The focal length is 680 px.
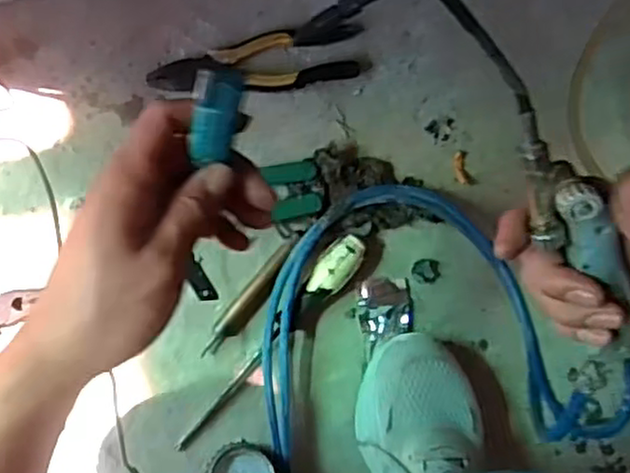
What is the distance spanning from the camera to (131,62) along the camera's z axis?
1.988ft

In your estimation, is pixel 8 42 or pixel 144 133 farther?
pixel 8 42

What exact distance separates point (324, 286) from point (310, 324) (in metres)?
0.046

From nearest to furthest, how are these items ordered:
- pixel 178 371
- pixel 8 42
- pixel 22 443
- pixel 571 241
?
1. pixel 22 443
2. pixel 571 241
3. pixel 8 42
4. pixel 178 371

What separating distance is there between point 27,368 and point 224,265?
362 millimetres

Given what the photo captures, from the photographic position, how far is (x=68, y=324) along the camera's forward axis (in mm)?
292

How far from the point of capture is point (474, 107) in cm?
67.3

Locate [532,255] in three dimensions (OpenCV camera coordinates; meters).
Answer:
(0.109, 0.009, 0.373)

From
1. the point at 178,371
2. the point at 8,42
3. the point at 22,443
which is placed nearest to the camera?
the point at 22,443

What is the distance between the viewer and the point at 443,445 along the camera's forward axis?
0.639 m

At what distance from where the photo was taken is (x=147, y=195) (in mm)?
312

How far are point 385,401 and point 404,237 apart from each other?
0.508 ft

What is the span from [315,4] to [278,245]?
0.233 m

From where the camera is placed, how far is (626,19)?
649 mm

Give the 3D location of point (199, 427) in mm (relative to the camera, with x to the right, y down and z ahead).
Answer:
(-112, 179, 651)

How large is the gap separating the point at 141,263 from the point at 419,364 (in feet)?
1.328

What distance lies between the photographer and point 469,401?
2.202 feet

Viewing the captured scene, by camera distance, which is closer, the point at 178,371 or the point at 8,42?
the point at 8,42

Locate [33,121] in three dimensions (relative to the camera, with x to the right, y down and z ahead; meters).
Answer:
(-0.255, -0.103, 0.580)

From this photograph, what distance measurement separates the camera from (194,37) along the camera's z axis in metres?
0.619

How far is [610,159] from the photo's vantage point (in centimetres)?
72.7

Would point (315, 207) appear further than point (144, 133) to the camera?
Yes

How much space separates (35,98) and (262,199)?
0.337 meters
